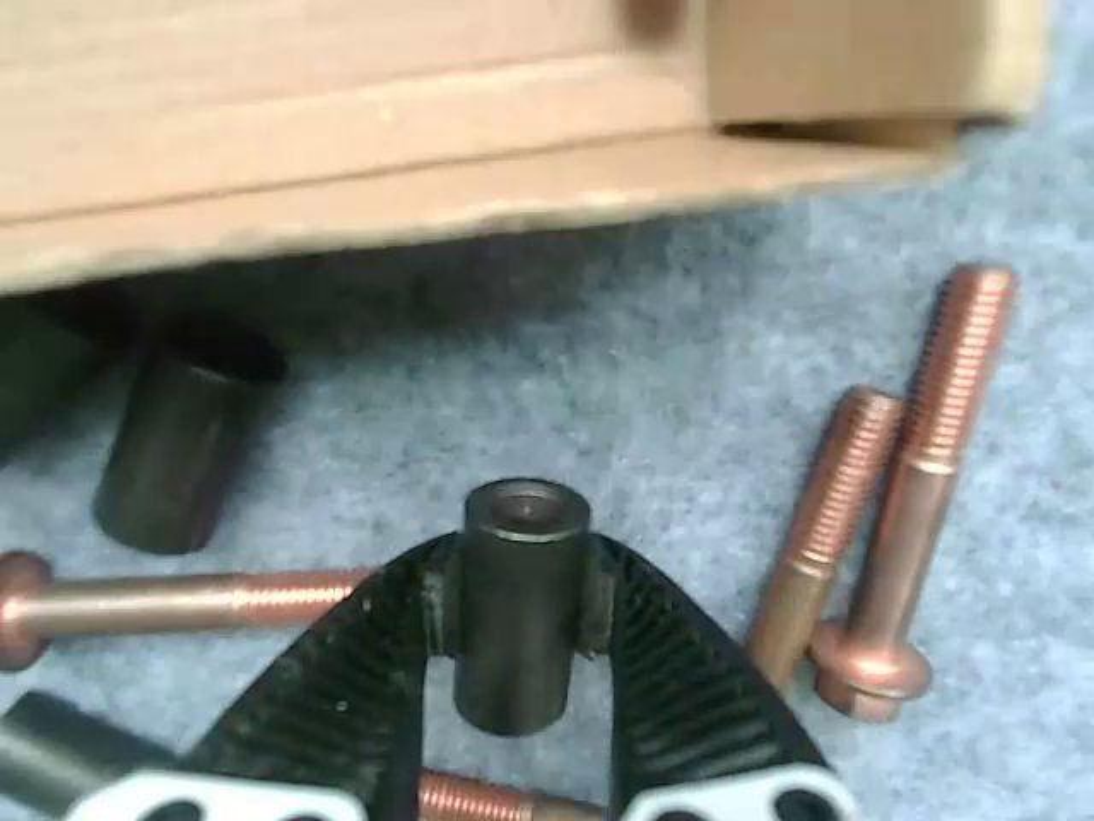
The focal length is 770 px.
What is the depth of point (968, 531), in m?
0.127
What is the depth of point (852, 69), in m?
0.064
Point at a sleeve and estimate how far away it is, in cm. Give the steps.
Location: (518, 657)
Edge pixels: (518, 733), (528, 479)
Apparent size = √((528 − 518)² + (733 − 479)²) = 254 px
Real size ≈ 4.0 cm
Distance from the camera = focal length × real size ÷ apparent size = 770 × 4.0 ÷ 254 = 12.1 cm
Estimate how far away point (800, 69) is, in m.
0.073
